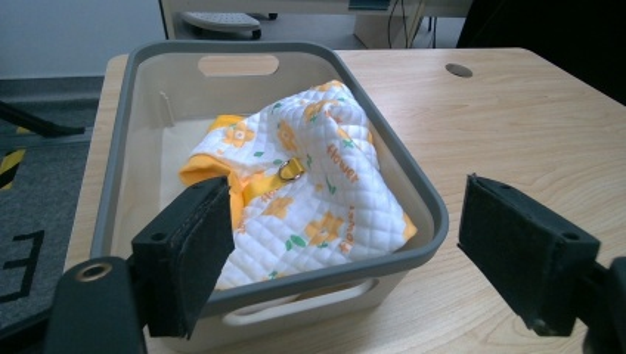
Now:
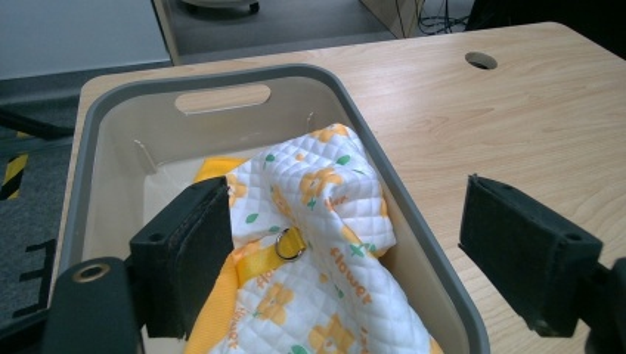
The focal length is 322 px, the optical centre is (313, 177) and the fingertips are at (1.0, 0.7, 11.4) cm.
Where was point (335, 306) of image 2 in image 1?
[328, 205]
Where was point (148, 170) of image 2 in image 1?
[167, 123]
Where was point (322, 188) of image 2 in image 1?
[322, 106]
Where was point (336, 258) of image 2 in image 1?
[332, 153]
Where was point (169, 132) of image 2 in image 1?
[189, 90]
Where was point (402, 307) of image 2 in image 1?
[381, 185]
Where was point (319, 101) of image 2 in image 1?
[319, 74]
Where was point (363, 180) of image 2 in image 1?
[355, 110]
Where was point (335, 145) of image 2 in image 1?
[333, 92]
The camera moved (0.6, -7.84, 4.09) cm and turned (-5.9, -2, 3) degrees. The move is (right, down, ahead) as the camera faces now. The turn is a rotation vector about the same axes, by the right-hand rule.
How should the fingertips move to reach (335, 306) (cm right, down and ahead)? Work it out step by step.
In image 1: (328, 205)
Lens distortion: small
Without the rotation = (328, 205) rotated by (5.9, 2, -3) degrees = (340, 171)
Disparity in y = 171 − 306 = -135 px
Pixels from centre = 171 − 177 = -6 px
Depth = (focal length × move down − pixels from centre × move ahead) ÷ disparity = (322 × (-7.84) − (-6) × 4.09) ÷ (-135) = (-2524.48 − (-24.54)) ÷ (-135) = -2499.94 ÷ (-135) = 18.5 cm
Right of the camera = (x − centre x) × depth ÷ focal length = (335 − 313) × 18.5 ÷ 322 = 1.3 cm
Down from the camera = (y − centre y) × depth ÷ focal length = (306 − 177) × 18.5 ÷ 322 = 7.4 cm
From the fingertips = (right, down, depth) − fingertips = (1.3, 7.4, 18.5) − (1.0, 0.7, 11.4) = (0.3, 6.7, 7.1) cm
Would closing now pinch that exact spot? no
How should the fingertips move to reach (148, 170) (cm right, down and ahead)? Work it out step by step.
In image 1: (167, 123)
Lens distortion: small
Without the rotation = (167, 123) rotated by (5.9, 2, -3) degrees = (174, 97)
Disparity in y = 97 − 170 = -73 px
Pixels from centre = 97 − 177 = -80 px
Depth = (focal length × move down − pixels from centre × move ahead) ÷ disparity = (322 × (-7.84) − (-80) × 4.09) ÷ (-73) = (-2524.48 − (-327.2)) ÷ (-73) = -2197.28 ÷ (-73) = 30.1 cm
Right of the camera = (x − centre x) × depth ÷ focal length = (148 − 313) × 30.1 ÷ 322 = -15.4 cm
Down from the camera = (y − centre y) × depth ÷ focal length = (170 − 177) × 30.1 ÷ 322 = -0.7 cm
From the fingertips = (right, down, depth) − fingertips = (-15.4, -0.7, 30.1) − (1.0, 0.7, 11.4) = (-16.4, -1.4, 18.7) cm
Would closing now pinch that exact spot? no
